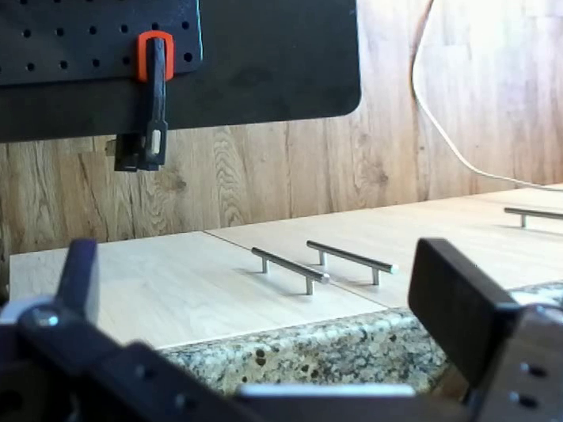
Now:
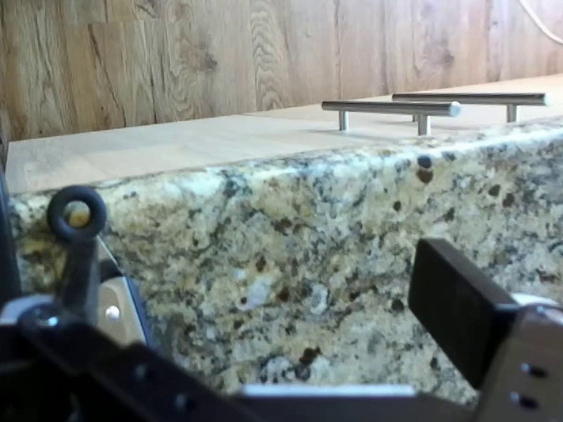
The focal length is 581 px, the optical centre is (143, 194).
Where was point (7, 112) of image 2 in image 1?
[9, 226]
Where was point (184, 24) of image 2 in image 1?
hidden
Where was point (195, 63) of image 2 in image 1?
[168, 184]
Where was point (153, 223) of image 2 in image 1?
hidden
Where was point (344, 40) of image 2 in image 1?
[294, 163]
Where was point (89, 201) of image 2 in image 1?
hidden
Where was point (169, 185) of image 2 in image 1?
hidden
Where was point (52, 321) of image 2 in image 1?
on the gripper
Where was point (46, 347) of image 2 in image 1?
on the gripper
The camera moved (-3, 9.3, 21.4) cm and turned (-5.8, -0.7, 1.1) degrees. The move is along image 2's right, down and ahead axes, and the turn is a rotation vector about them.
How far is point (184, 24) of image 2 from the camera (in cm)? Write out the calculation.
Same point in image 1: hidden, so can't triangulate
Estimated depth ≈ 110.8 cm
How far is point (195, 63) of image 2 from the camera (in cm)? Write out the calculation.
Same point in image 1: (168, 184)
Lens distortion: small
Corrected for the turn = (168, 184) rotated by (5.8, 0.7, -1.1) degrees = (175, 124)
Parallax in y = 124 - 63 = 61 px
Pixels from centre = 124 - 194 = -70 px
Depth = (focal length · move down - pixels from centre · move ahead) / parallax = (581 · 9.3 - (-70) · 21.4) / 61 = (5403.3 - (-1498)) / 61 = 6901.3 / 61 = 113.1 cm
